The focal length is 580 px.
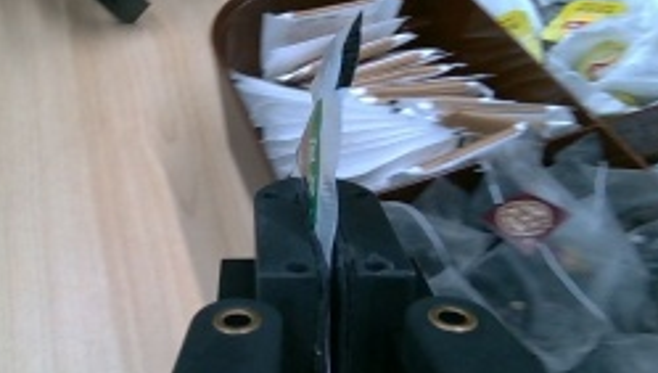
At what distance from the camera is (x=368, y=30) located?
275mm

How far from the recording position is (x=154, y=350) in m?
0.216

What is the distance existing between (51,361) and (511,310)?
16.7 centimetres

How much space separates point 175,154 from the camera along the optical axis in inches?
11.00

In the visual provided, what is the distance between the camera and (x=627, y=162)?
0.219 metres

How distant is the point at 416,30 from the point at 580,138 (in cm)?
11.8

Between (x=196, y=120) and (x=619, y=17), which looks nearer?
(x=619, y=17)

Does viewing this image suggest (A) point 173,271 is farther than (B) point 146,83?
No

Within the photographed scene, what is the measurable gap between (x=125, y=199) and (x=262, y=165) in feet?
0.300

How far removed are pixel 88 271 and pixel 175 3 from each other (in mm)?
198

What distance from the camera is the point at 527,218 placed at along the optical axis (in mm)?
191

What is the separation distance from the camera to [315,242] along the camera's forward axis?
0.286 feet

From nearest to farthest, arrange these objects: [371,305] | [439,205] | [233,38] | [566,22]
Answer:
[371,305] → [439,205] → [233,38] → [566,22]

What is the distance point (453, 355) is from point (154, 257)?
19.8 cm

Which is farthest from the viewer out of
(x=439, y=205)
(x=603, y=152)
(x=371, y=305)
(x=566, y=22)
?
(x=566, y=22)

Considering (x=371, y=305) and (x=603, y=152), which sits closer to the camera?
(x=371, y=305)

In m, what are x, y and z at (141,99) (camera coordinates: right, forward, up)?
(-0.103, 0.304, 0.048)

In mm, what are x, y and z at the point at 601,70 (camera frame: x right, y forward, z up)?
(117, 263, 51)

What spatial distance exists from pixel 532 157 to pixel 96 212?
0.185m

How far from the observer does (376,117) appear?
22.5 cm

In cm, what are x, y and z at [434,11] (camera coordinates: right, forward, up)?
(5.4, 30.4, 9.0)

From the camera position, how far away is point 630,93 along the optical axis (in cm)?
25.0

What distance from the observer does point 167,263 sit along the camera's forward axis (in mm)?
241
